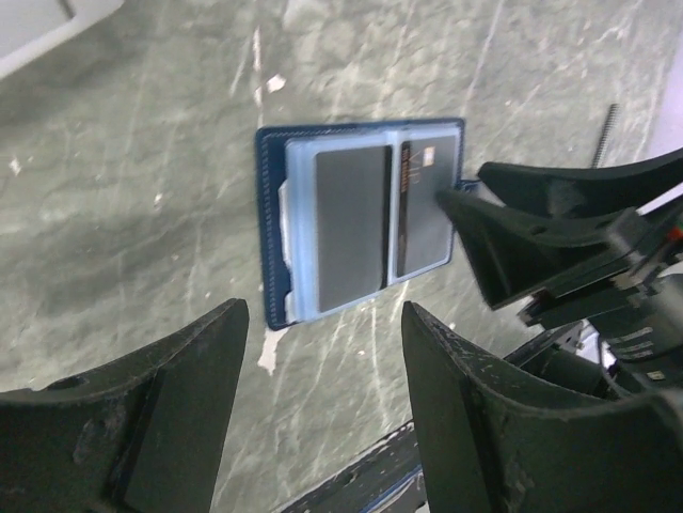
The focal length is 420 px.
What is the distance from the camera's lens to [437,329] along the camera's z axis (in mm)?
111

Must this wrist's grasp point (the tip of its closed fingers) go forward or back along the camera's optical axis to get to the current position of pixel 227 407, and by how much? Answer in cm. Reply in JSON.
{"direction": "back", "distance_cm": 2.2}

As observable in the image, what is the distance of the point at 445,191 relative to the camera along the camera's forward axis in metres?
0.264

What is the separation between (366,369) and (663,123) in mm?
573

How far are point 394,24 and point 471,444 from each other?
0.217m

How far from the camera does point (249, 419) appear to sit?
234 millimetres

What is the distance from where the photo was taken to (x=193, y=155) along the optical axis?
0.174 m

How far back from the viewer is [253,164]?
192 mm

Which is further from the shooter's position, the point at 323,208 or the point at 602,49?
the point at 602,49

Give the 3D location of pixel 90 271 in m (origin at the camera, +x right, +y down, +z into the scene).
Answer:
(-0.097, 0.005, 0.161)

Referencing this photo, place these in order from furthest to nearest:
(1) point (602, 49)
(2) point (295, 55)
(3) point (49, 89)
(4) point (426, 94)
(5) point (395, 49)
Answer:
(1) point (602, 49)
(4) point (426, 94)
(5) point (395, 49)
(2) point (295, 55)
(3) point (49, 89)

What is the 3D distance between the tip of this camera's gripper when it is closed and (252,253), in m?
0.075

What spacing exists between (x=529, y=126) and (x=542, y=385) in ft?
1.051

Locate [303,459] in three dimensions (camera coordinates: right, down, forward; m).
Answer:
(-0.024, 0.132, 0.276)

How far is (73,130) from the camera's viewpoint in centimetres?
14.4

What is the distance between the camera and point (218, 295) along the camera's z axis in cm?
20.0

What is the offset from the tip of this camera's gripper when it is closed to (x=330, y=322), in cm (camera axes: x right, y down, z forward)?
(-0.7, 1.9, 10.5)

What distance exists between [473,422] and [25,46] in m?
0.137

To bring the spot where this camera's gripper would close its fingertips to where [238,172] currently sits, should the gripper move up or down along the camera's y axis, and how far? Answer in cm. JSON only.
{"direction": "up", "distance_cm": 5.8}

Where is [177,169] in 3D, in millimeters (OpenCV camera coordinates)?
(-67, -37, 171)

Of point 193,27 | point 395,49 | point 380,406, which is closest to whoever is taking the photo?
point 193,27

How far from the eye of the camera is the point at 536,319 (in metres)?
0.234

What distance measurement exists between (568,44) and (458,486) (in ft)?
1.266

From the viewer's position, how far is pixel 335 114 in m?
0.214

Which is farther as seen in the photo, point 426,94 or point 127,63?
point 426,94

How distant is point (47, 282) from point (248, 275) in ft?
0.273

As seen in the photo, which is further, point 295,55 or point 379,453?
point 379,453
